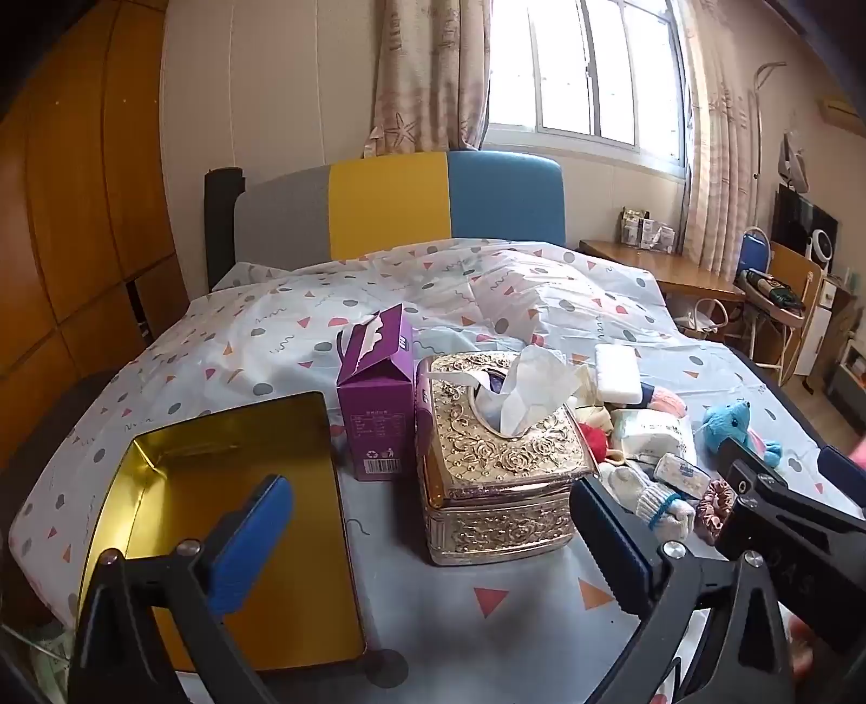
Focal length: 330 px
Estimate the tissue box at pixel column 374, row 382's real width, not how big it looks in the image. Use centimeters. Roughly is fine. 6 centimeters
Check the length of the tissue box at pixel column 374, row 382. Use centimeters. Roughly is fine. 15 centimeters
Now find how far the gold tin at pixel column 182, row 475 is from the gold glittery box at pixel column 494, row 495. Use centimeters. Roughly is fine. 37 centimeters
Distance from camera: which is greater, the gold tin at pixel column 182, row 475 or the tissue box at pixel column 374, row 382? the gold tin
